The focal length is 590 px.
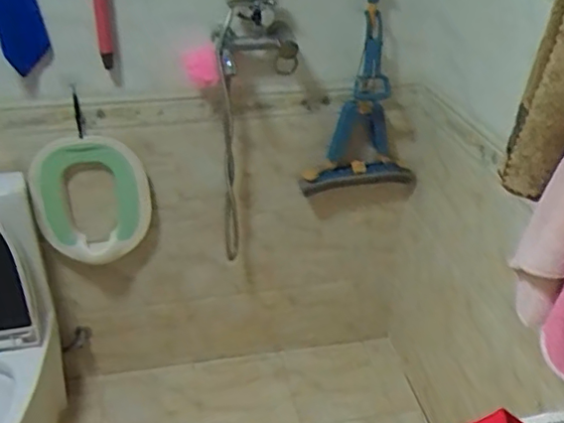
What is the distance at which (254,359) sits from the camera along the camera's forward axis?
1.990 meters

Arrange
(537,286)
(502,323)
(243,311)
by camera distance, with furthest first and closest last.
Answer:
(243,311) → (502,323) → (537,286)

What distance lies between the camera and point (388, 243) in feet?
6.068

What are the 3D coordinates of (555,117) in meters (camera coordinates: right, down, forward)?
(0.398, -0.136, 0.855)

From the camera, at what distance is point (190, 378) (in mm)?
1964

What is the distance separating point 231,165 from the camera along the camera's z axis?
165.0cm

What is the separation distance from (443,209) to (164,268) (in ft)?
2.789

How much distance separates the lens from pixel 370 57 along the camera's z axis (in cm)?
152.8

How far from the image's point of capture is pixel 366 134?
166.0cm

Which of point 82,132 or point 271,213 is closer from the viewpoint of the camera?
point 82,132

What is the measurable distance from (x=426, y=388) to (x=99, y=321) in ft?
3.355

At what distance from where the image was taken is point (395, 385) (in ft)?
6.683

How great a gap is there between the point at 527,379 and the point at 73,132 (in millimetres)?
1262

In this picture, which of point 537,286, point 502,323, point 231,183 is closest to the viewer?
point 537,286

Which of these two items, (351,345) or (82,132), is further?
(351,345)

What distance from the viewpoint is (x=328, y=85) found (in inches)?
59.45

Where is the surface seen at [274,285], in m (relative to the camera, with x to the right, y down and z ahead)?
(-0.023, 0.233, 1.853)

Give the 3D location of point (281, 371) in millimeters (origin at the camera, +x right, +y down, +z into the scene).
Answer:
(-2, 545, 2001)

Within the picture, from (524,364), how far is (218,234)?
2.865 ft

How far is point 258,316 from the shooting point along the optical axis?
1918mm

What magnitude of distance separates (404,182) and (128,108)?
79.4 centimetres

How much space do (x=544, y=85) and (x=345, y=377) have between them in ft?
4.591
